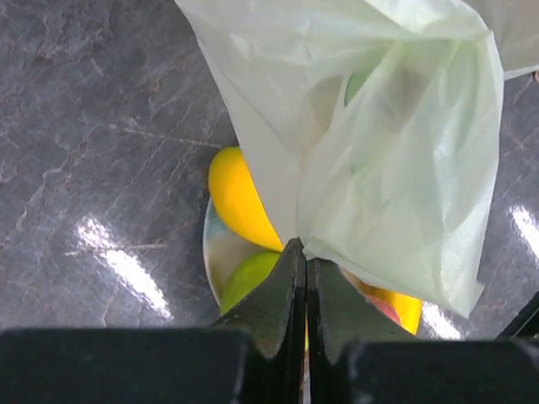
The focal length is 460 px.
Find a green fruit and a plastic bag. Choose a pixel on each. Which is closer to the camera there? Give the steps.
Green fruit: at (254, 270), depth ≈ 32.0 cm
Plastic bag: at (356, 72), depth ≈ 14.4 cm
Comparison: 14.4 < 32.0
Closer to the camera: plastic bag
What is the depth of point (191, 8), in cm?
15.9
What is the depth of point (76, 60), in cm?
29.9
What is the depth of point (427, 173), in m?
0.130
